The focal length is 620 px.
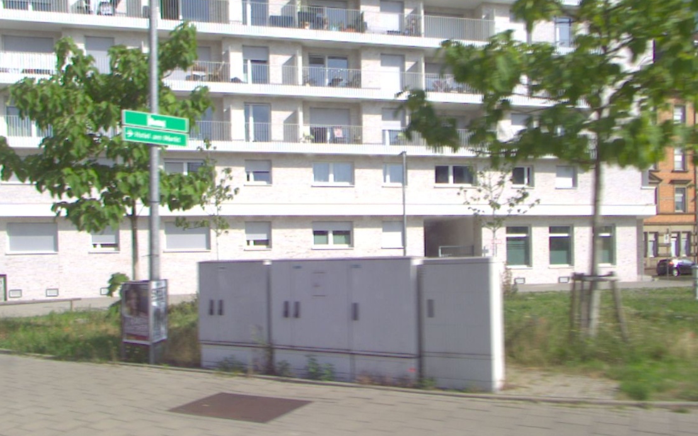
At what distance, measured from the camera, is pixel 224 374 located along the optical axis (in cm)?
765

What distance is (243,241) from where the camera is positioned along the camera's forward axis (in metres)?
31.3

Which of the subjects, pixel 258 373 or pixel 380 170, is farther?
pixel 380 170

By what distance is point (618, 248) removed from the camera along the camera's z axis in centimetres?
3736

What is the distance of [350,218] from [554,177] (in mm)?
12098

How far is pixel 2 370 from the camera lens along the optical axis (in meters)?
8.34

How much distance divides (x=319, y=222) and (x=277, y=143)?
4.59 meters

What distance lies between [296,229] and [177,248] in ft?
20.2

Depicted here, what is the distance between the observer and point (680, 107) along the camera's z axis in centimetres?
860

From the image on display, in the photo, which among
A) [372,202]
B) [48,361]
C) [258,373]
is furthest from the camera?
[372,202]

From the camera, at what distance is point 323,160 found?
1275 inches

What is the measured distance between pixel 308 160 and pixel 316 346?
25.1 metres

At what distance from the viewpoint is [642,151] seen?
22.8 feet

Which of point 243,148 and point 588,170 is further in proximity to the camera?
point 243,148

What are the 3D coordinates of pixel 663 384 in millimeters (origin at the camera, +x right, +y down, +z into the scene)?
(3220, 1650, 6429)

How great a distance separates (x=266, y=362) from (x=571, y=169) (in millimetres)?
5330

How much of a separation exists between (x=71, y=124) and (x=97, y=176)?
1058 mm

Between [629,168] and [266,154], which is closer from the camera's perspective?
[629,168]

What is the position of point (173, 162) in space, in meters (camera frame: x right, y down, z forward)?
(-8.66, -2.62, 30.20)

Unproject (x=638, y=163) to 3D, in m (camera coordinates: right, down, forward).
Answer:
(3.17, -0.56, 7.06)

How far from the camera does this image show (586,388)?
649 centimetres

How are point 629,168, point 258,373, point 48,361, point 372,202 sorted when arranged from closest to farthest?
point 629,168
point 258,373
point 48,361
point 372,202

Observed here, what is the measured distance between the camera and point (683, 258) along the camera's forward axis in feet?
186
